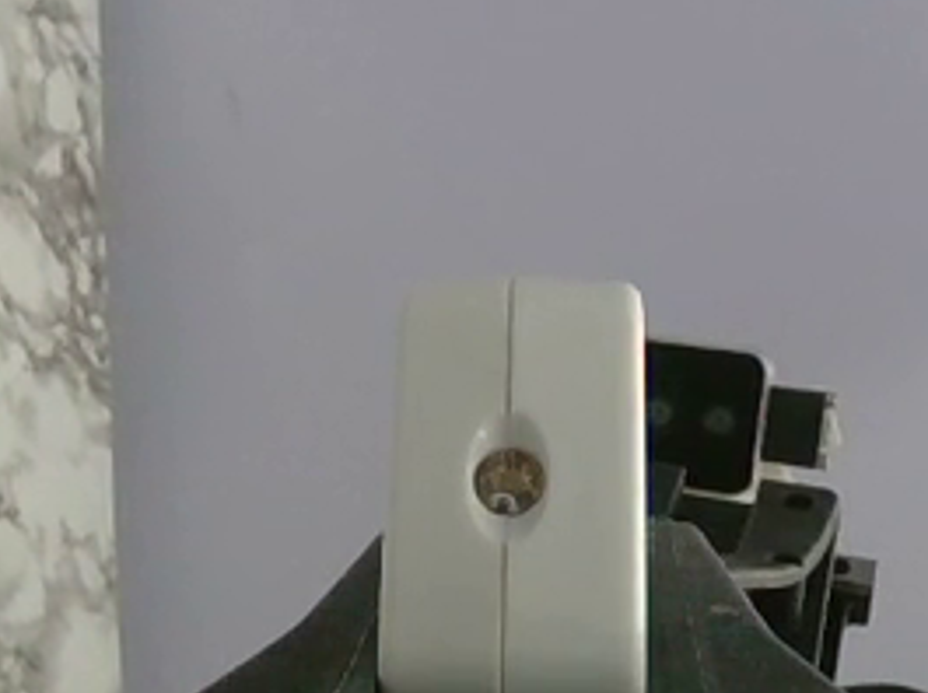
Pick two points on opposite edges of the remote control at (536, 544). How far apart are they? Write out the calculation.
Real size: about 1.9 cm
Edge pixels: (385, 539), (644, 549)
Size in pixels = sqrt((644 - 385)^2 + (549 - 539)^2) = 259 px
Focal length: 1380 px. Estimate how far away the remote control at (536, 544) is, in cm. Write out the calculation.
Depth = focal length * real size / size in pixels = 1380 * 1.9 / 259 = 10.1 cm
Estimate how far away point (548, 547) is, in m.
0.100
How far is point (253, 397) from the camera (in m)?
0.851
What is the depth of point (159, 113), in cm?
86.4
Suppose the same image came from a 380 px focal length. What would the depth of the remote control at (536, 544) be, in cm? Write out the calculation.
Depth = focal length * real size / size in pixels = 380 * 1.9 / 259 = 2.8 cm
